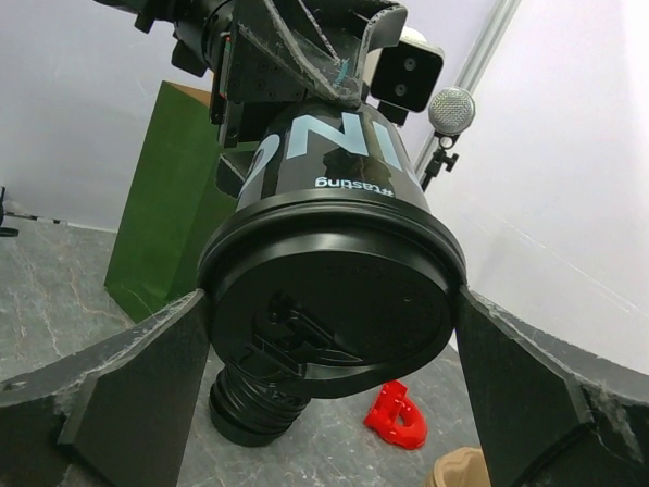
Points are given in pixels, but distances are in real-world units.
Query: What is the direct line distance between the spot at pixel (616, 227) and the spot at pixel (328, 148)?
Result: ~0.68 m.
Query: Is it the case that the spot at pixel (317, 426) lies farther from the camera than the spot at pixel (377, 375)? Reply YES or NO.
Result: YES.
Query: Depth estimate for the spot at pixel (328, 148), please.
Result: ~0.16 m.
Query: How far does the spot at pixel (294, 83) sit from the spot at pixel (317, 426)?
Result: ~0.40 m.
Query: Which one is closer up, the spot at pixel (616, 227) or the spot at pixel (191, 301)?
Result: The spot at pixel (191, 301).
